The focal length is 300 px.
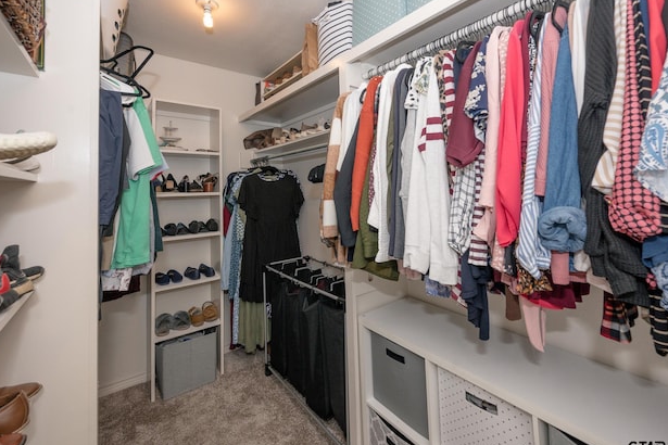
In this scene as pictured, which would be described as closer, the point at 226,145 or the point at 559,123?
the point at 559,123

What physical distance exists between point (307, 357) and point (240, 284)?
831 mm

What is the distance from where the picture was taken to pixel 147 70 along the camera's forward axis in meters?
2.29

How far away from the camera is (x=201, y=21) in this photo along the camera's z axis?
6.21 ft

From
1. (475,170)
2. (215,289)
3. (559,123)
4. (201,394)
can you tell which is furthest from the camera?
(215,289)

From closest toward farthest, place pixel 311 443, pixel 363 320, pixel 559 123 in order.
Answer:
pixel 559 123
pixel 363 320
pixel 311 443

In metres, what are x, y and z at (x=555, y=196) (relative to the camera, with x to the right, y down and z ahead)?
(0.47, -0.05, 0.63)

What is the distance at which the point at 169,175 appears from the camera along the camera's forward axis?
225cm

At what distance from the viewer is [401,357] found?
1.26m

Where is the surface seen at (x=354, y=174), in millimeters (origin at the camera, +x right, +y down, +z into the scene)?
(77, -181, 1112)

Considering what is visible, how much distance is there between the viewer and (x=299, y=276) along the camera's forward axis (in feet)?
6.67

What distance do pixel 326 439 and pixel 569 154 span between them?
1841 mm

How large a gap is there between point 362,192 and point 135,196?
993 mm

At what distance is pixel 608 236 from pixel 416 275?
0.57m

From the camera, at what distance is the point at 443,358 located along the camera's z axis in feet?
3.54

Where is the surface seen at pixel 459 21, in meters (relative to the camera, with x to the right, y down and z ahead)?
(0.48, -0.76, 1.12)

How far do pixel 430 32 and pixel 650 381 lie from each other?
4.68 feet

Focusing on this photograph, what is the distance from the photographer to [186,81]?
7.98 feet

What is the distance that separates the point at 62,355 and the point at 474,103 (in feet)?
4.41

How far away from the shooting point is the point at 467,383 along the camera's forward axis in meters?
1.02

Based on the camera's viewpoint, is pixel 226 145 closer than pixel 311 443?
No

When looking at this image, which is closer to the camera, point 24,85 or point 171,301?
point 24,85

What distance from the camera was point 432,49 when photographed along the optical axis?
1.07 m
